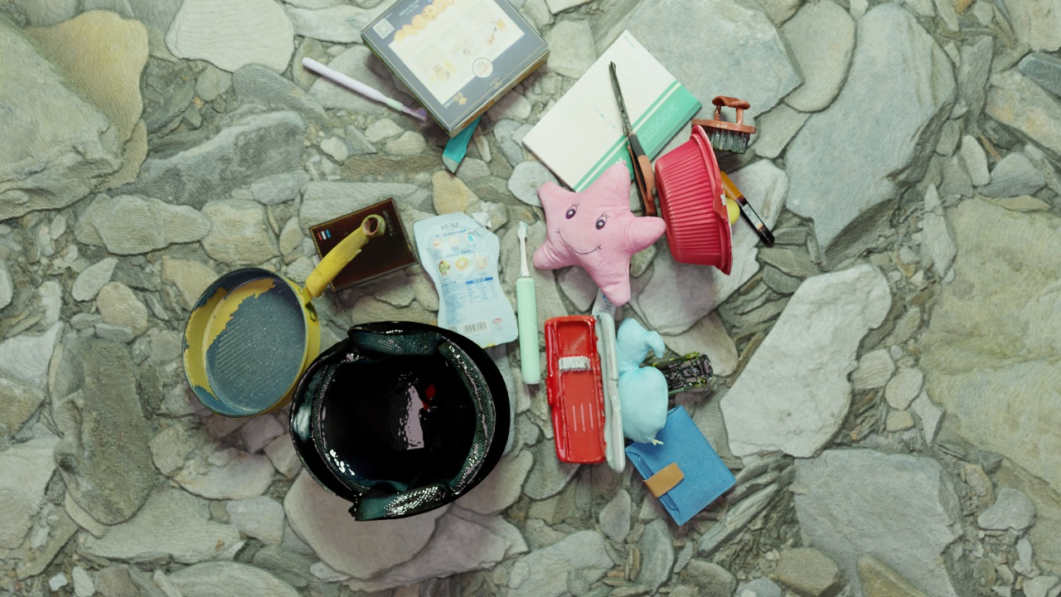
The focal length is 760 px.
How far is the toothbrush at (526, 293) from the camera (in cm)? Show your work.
Edge pixels: (520, 222), (532, 385)
Actual size parallel to the image plane: about 22.5 cm
Size in the image = sqrt((532 - 520)^2 + (385 - 222)^2) = 163 px
Depth = focal length * actual size / size in the image = 760 * 22.5 / 163 = 104.9 cm
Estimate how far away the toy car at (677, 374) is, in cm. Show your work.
Edge pixels: (649, 365), (713, 375)
Actual size parallel to the image plane: about 8.8 cm
Size in the image = sqrt((713 - 649)^2 + (375 - 365)^2) = 65 px
Depth = focal length * actual size / size in the image = 760 * 8.8 / 65 = 102.9 cm
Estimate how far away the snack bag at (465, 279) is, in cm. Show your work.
Edge pixels: (450, 213), (482, 348)
Actual size parallel to the image plane: about 18.8 cm
Size in the image = sqrt((482 - 450)^2 + (348 - 213)^2) = 139 px
Depth = focal length * actual size / size in the image = 760 * 18.8 / 139 = 102.8 cm
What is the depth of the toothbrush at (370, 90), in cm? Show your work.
Edge pixels: (301, 61), (426, 118)
Actual size parallel to the image plane: about 18.8 cm
Size in the image = sqrt((426 - 301)^2 + (118 - 61)^2) = 137 px
Depth = focal length * actual size / size in the image = 760 * 18.8 / 137 = 104.3 cm
